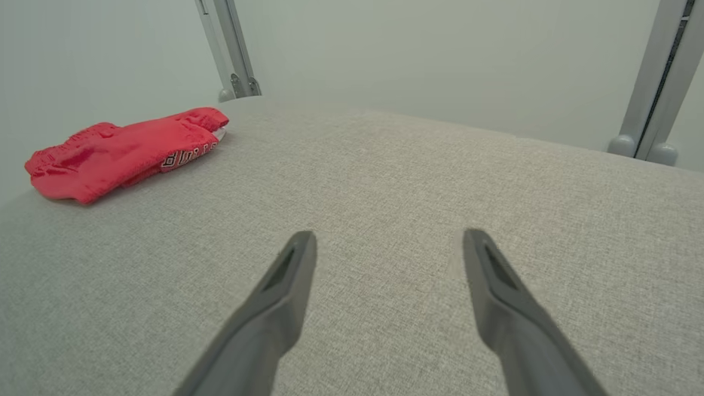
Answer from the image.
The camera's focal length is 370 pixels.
Query: Which has the larger depth value, the spot at (533,323) or the spot at (492,121)?
Result: the spot at (492,121)
Query: How far is the spot at (359,394) from where the picture was taken, in centimeters?
Result: 18.8 centimetres
Query: What's the depth of the spot at (158,388) in this frame, in centimeters?
Result: 21.4 centimetres
Query: From this vantage point, how far off is the spot at (185,234), in centimeters?
Result: 31.6 centimetres
Query: Distance of the spot at (696,364) from the lens, in centimeters?
Result: 17.0 centimetres
Query: distance the spot at (492,121) and the spot at (696,364)
In centimeters, please.
Result: 65.1 centimetres
Query: Quick one: depth of the spot at (61,192), in centimeters?
Result: 39.5 centimetres
Query: Estimate how far the spot at (185,234) lies from the spot at (158,388) in the physical scene. In centimeters, please.
Result: 13.1 centimetres
